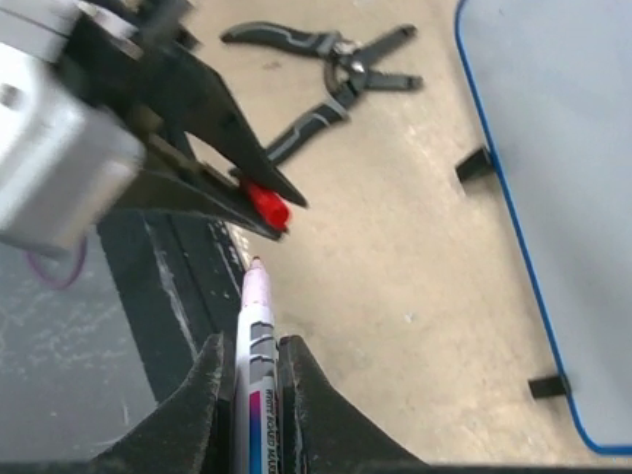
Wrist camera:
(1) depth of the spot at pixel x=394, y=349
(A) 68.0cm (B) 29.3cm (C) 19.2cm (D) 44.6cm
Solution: (D)
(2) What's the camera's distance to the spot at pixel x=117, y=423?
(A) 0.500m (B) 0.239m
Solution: (A)
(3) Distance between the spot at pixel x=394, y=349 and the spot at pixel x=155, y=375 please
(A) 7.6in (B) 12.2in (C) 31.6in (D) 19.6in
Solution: (A)
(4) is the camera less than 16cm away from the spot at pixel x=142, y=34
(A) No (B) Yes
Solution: (A)
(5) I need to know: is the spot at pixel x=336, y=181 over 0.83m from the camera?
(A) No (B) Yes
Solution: (A)
